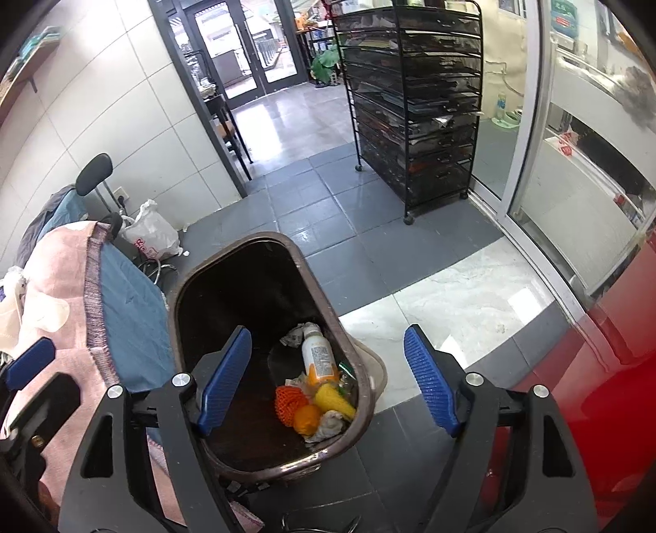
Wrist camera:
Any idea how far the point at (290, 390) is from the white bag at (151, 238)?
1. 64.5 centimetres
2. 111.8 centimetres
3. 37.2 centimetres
2
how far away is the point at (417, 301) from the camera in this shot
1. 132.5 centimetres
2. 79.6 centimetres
2
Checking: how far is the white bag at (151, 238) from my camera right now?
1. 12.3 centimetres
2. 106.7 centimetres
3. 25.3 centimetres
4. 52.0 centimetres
2
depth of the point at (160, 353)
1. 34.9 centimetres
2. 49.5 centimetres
1
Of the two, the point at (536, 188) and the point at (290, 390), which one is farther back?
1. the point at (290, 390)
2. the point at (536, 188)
2
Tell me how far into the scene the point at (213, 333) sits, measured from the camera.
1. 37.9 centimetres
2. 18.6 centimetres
1
